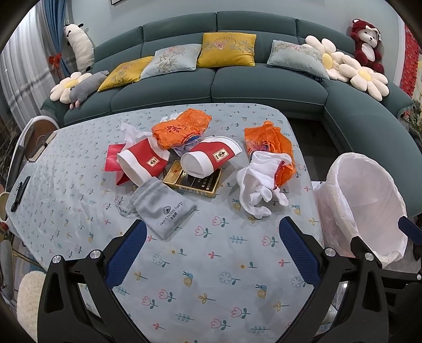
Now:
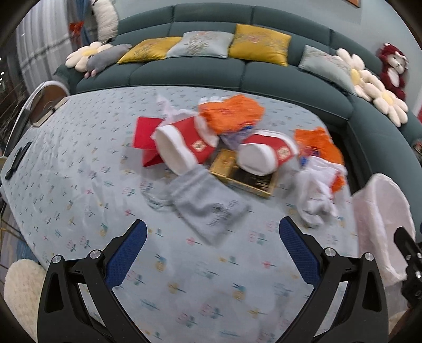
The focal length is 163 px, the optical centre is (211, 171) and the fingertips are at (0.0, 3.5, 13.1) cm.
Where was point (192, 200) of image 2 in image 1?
[147, 206]
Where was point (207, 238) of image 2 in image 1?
[160, 234]
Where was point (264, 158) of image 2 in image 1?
[199, 164]
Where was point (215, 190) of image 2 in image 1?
[166, 195]
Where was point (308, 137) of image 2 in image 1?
[258, 133]
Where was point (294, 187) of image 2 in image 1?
[238, 183]
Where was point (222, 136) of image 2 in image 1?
[174, 149]
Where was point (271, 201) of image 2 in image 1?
[217, 199]
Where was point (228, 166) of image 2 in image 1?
[178, 175]
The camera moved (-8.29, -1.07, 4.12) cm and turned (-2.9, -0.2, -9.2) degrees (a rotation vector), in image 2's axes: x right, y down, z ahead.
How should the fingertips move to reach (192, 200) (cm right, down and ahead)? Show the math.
In image 1: (147, 206)
Lens distortion: too large to triangulate
Depth by eye ≈ 20.3 cm
Right of the camera = (x − centre x) × depth / focal length = (192 − 211) × 20.3 / 163 = -2.4 cm
Down from the camera = (y − centre y) × depth / focal length = (200 − 171) × 20.3 / 163 = 3.6 cm
From the fingertips = (right, down, depth) − fingertips = (-2.4, 3.6, 20.3) − (0.0, 3.5, 13.1) = (-2.4, 0.1, 7.2) cm
Between the fingers? no
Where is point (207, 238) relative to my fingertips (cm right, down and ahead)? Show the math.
In image 1: (160, 234)
Lens distortion: too large to triangulate
Depth by eye ≈ 18.2 cm
Right of the camera ≈ -0.5 cm
Down from the camera ≈ 7.9 cm
From the fingertips = (right, down, depth) − fingertips = (-0.5, 7.9, 18.2) − (0.0, 3.5, 13.1) = (-0.5, 4.4, 5.1) cm
Between the fingers? no
